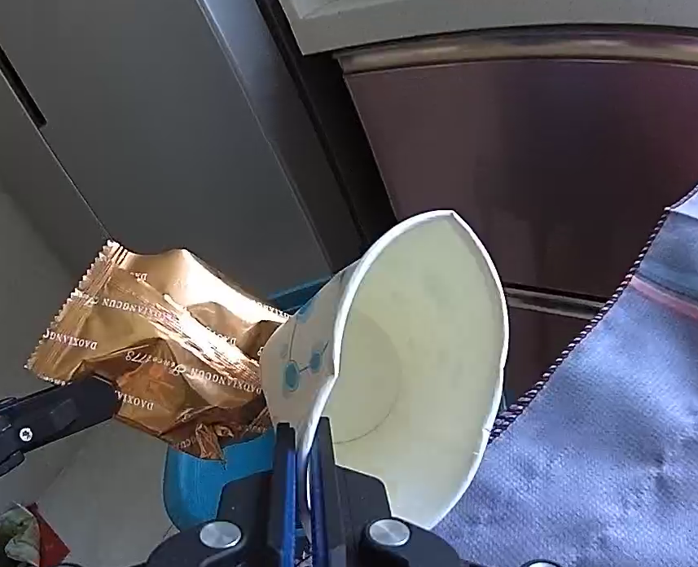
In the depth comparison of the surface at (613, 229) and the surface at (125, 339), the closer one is the surface at (125, 339).
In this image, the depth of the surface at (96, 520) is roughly 109.4cm.
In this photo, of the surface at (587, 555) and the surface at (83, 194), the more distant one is the surface at (83, 194).
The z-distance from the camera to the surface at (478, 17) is 40.8cm.
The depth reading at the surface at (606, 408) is 16.4cm.
